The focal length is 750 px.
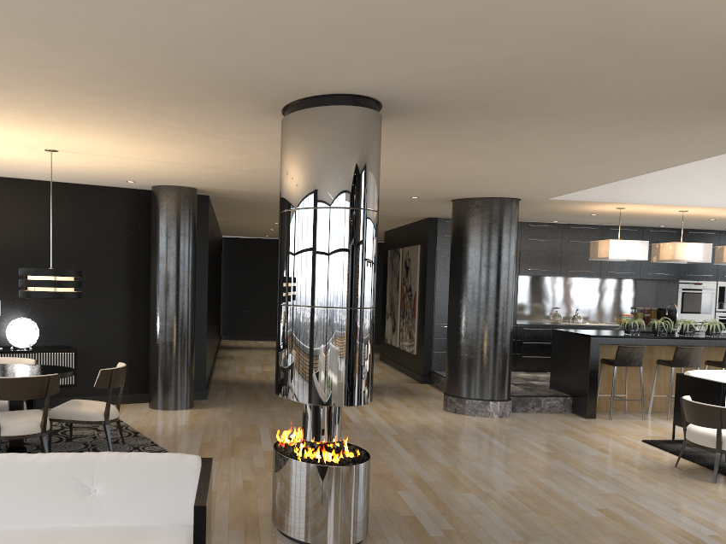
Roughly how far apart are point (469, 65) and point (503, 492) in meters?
3.52

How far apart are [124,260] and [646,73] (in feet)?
23.5

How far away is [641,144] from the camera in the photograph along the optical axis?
581cm

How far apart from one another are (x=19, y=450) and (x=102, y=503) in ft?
12.1

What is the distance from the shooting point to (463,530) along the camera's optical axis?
495 centimetres

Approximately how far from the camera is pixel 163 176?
8336 mm

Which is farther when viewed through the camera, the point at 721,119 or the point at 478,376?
the point at 478,376

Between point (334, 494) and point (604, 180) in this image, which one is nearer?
point (334, 494)

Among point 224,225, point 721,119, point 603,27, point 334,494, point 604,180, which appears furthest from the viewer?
point 224,225

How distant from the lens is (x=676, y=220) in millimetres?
11814

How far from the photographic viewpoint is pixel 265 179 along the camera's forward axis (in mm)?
8388

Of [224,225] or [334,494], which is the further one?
[224,225]

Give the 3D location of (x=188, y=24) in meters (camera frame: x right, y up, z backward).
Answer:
(-0.76, 1.07, -3.36)

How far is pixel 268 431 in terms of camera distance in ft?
26.3

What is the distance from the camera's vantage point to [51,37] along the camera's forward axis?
3584 millimetres

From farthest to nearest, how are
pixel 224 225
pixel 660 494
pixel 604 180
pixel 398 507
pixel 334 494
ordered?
pixel 224 225 > pixel 604 180 > pixel 660 494 > pixel 398 507 > pixel 334 494

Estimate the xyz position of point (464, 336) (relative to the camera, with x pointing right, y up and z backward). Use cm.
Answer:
(129, -82, -954)

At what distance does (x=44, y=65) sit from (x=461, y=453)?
5.08 metres

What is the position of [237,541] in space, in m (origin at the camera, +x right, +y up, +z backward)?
(-0.78, -1.68, -4.57)

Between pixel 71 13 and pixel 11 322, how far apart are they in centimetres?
603

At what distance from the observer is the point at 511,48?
3.58 metres

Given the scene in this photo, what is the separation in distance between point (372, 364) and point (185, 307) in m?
5.06

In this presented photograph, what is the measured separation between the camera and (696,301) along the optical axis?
13.2 metres
